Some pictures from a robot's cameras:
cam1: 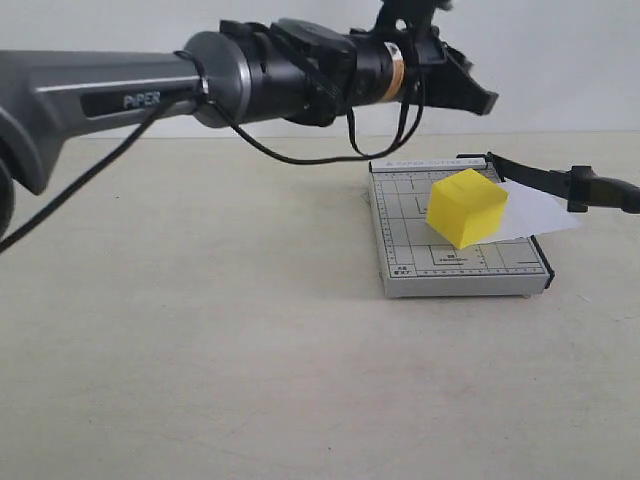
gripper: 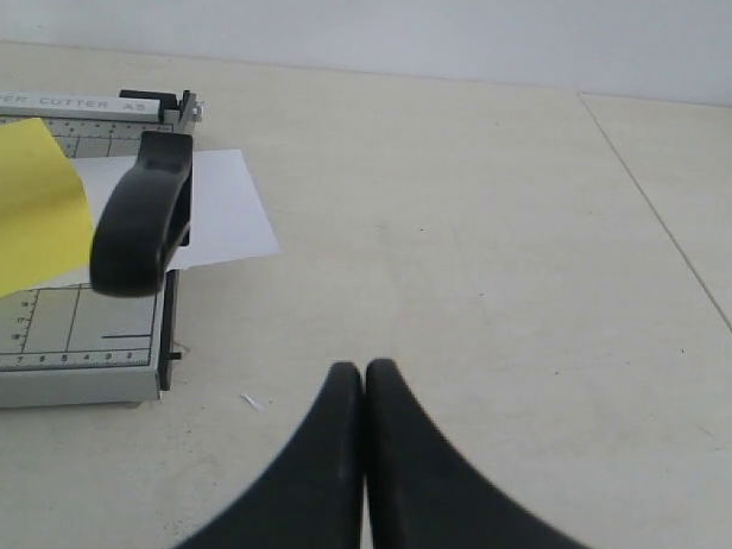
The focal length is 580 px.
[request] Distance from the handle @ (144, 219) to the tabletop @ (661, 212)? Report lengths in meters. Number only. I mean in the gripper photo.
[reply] 0.512
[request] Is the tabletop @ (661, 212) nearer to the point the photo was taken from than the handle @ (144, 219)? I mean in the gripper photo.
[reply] No
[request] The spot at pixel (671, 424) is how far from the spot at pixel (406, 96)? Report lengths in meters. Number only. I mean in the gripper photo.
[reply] 0.384
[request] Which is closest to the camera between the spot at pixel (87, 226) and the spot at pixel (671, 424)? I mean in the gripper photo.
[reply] spot at pixel (87, 226)
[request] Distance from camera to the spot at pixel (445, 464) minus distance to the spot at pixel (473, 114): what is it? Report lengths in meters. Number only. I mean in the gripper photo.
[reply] -0.521
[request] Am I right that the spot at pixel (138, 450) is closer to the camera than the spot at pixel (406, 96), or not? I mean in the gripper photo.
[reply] Yes
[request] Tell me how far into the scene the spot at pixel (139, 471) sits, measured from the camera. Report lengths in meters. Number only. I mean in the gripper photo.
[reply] 0.305
